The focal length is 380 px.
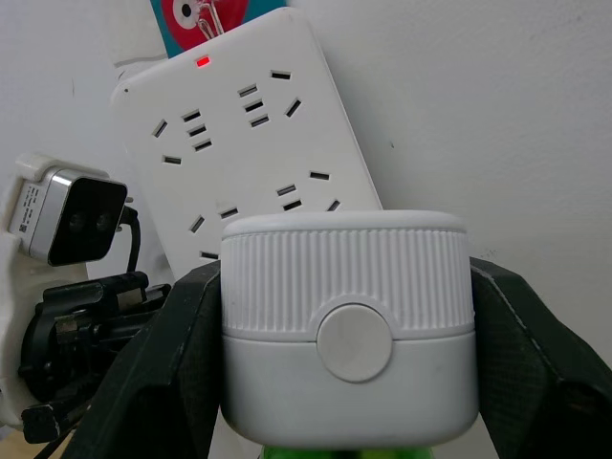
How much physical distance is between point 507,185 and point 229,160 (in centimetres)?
13.3

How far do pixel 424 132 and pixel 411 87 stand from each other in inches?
0.89

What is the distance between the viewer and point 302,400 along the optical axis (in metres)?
0.071

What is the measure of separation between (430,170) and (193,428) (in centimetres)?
16.7

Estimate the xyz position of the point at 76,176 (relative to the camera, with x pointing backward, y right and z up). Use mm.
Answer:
(-161, -99, 23)

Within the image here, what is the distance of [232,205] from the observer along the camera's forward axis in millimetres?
163

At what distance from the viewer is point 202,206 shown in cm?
16.4

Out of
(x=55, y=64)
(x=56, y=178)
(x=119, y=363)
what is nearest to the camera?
(x=119, y=363)

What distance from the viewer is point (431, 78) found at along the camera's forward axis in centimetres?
17.8

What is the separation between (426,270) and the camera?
0.241ft

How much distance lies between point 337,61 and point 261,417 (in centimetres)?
17.2

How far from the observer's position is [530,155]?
17.3 centimetres

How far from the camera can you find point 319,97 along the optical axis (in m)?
0.164

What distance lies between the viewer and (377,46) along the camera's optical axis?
0.597ft

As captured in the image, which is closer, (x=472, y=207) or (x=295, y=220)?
(x=295, y=220)

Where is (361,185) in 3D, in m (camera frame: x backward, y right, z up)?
(-0.166, 0.025, 0.019)

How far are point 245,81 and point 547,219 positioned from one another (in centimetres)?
15.5

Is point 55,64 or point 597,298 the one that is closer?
point 597,298

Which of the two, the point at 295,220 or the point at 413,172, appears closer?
the point at 295,220

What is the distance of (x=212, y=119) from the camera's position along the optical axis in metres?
0.163

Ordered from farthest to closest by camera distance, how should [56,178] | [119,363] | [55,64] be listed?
[55,64]
[56,178]
[119,363]

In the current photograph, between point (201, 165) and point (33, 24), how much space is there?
0.228m

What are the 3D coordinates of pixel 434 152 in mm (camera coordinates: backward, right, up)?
(-189, 65, 39)
